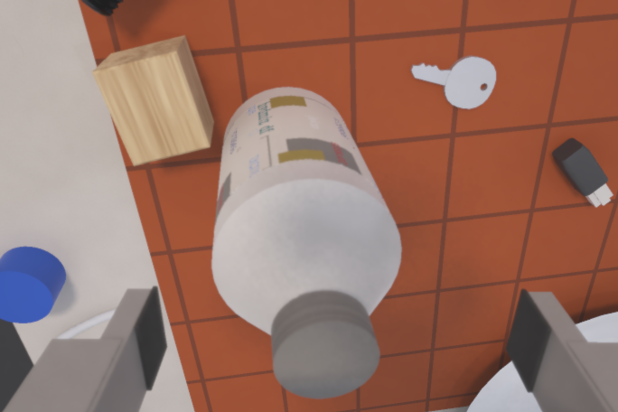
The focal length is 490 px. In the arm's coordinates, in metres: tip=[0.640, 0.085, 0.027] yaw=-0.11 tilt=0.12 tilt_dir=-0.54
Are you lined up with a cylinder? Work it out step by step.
Cylinder: at (23, 285)
Going straight down, the gripper lands at: (338, 316)
Gap right in the picture ≈ -0.150 m
Gap up in the picture ≈ -0.070 m, after correcting for the viewing angle (in raw pixels, the point is above the landing spot)
Picture right, in the arm's axes = (cos(yaw), sin(yaw)) = (cos(-0.11), sin(-0.11)) = (0.994, -0.110)
Picture up, in the arm's axes = (-sin(yaw), cos(yaw)) = (0.110, 0.994)
Move = gap right * picture right + gap up * picture up = -0.150 * (0.994, -0.110) + (-0.070) * (0.110, 0.994) = (-0.157, -0.053) m
Goal = tip + move = (0.640, 0.085) + (-0.157, -0.053) = (0.483, 0.032) m
Distance to move = sqrt((-0.157)^2 + (-0.053)^2) = 0.166 m
Lined up (within 0.02 m)? 0.166 >= 0.02, so no
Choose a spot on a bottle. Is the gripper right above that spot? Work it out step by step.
Bottle: at (304, 239)
Going straight down, the gripper lands at: (338, 316)
Gap right in the picture ≈ -0.009 m
Gap up in the picture ≈ 0.017 m
Picture right, in the arm's axes = (cos(yaw), sin(yaw)) = (cos(-0.11), sin(-0.11)) = (0.994, -0.110)
Picture up, in the arm's axes = (-sin(yaw), cos(yaw)) = (0.110, 0.994)
Move = gap right * picture right + gap up * picture up = -0.009 * (0.994, -0.110) + 0.017 * (0.110, 0.994) = (-0.007, 0.018) m
Goal = tip + move = (0.640, 0.085) + (-0.007, 0.018) = (0.633, 0.103) m
Distance to move = sqrt((-0.007)^2 + 0.018^2) = 0.019 m
Lined up (within 0.02 m)? 0.019 < 0.02, so yes
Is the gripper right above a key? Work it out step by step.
Key: at (461, 79)
Going straight down, the gripper lands at: (338, 316)
Gap right in the picture ≈ 0.085 m
Gap up in the picture ≈ 0.032 m
Picture right, in the arm's axes = (cos(yaw), sin(yaw)) = (cos(-0.11), sin(-0.11)) = (0.994, -0.110)
Picture up, in the arm's axes = (-sin(yaw), cos(yaw)) = (0.110, 0.994)
Move = gap right * picture right + gap up * picture up = 0.085 * (0.994, -0.110) + 0.032 * (0.110, 0.994) = (0.088, 0.022) m
Goal = tip + move = (0.640, 0.085) + (0.088, 0.022) = (0.728, 0.107) m
Distance to move = sqrt(0.088^2 + 0.022^2) = 0.091 m
Lined up (within 0.02 m)? 0.091 >= 0.02, so no
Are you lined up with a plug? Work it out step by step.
Plug: at (583, 171)
Going straight down, the gripper lands at: (338, 316)
Gap right in the picture ≈ 0.162 m
Gap up in the picture ≈ -0.017 m, after correcting for the viewing angle (in raw pixels, the point is above the landing spot)
Picture right, in the arm's axes = (cos(yaw), sin(yaw)) = (cos(-0.11), sin(-0.11)) = (0.994, -0.110)
Picture up, in the arm's axes = (-sin(yaw), cos(yaw)) = (0.110, 0.994)
Move = gap right * picture right + gap up * picture up = 0.162 * (0.994, -0.110) + (-0.017) * (0.110, 0.994) = (0.159, -0.035) m
Goal = tip + move = (0.640, 0.085) + (0.159, -0.035) = (0.799, 0.050) m
Distance to move = sqrt(0.159^2 + (-0.035)^2) = 0.163 m
Lined up (within 0.02 m)? 0.163 >= 0.02, so no
